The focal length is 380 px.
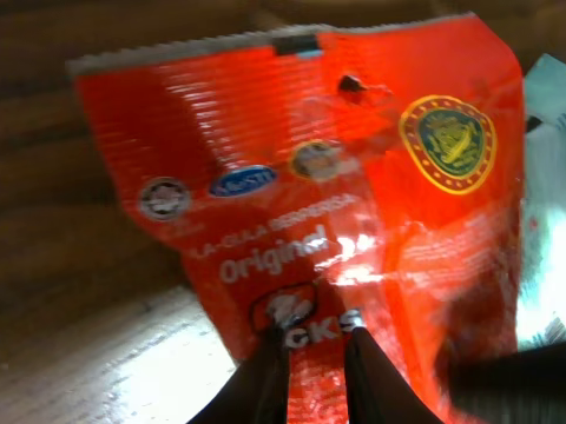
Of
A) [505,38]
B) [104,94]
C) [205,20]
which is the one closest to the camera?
[104,94]

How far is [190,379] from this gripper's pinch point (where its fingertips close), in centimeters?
4.3

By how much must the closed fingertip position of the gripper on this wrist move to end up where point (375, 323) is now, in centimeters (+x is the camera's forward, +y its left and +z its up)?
(0.0, -1.7, 0.6)

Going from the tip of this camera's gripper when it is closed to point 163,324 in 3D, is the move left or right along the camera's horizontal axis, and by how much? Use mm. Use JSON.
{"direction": "left", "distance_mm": 40}

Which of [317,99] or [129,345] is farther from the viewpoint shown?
[129,345]

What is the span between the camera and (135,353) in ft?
0.357

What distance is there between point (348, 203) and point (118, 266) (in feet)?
0.206

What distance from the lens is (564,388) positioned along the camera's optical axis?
0.277 ft

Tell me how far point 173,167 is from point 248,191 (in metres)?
0.016

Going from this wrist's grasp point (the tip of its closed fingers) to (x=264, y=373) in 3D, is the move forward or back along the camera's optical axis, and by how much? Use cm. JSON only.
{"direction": "back", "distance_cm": 2.5}

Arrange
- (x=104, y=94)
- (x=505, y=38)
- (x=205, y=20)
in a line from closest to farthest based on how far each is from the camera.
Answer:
(x=104, y=94) → (x=205, y=20) → (x=505, y=38)

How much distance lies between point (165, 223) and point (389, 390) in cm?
5.5

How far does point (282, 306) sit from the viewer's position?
8.8 cm

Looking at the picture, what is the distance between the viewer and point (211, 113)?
81 millimetres

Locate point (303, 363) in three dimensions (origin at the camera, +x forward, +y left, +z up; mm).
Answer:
(90, -5, -36)

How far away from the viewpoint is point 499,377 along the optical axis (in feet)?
0.319

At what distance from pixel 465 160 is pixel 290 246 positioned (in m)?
0.052

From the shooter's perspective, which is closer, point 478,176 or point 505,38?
point 478,176

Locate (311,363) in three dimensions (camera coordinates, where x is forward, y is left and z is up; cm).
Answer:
(9.1, -0.7, -3.6)

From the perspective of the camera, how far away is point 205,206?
3.26 inches

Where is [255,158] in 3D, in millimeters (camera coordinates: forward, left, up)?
(83, 6, 12)

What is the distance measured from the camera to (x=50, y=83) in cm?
9.3

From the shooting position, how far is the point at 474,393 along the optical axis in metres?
0.105

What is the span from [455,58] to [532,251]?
0.082 m

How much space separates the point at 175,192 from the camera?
3.23 inches

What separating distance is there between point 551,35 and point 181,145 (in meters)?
0.178

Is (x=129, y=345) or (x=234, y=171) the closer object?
(x=234, y=171)
